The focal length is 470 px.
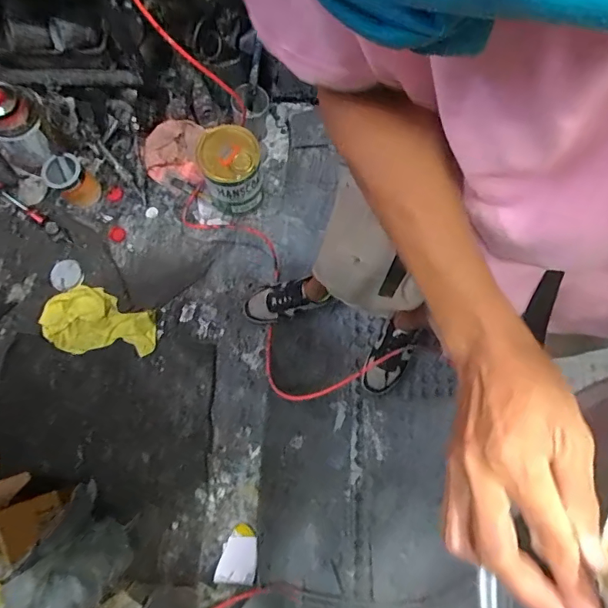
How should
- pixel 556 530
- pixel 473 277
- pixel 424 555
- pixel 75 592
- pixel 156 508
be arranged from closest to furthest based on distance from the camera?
pixel 556 530
pixel 473 277
pixel 75 592
pixel 424 555
pixel 156 508

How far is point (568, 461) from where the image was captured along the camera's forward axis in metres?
0.27

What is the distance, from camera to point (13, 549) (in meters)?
0.84

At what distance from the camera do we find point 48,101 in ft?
4.33

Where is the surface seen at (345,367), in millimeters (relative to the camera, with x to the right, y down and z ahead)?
(111, 171, 1261)

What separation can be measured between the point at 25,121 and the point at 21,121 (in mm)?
10

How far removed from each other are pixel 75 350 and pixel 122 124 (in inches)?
27.94

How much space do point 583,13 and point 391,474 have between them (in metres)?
1.20

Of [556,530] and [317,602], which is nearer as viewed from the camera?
[556,530]

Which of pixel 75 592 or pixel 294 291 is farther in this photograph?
pixel 294 291

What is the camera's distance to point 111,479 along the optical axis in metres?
1.18

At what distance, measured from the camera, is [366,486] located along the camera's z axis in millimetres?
1189

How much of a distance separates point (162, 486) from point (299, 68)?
3.701 ft

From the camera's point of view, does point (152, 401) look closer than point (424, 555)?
No

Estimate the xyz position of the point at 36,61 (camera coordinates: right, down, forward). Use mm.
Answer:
(-715, -649, 1253)

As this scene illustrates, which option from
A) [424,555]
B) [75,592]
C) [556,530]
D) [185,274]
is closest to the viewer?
[556,530]

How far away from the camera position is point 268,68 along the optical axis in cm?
132.7

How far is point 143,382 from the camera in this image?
128.3cm

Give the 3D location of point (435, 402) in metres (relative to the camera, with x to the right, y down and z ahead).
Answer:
(0.346, 0.258, 1.231)

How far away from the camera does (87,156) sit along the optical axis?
4.668ft

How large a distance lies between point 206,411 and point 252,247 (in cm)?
48.1

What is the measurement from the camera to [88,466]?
1.19 m

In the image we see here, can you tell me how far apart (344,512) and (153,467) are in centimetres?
50.1
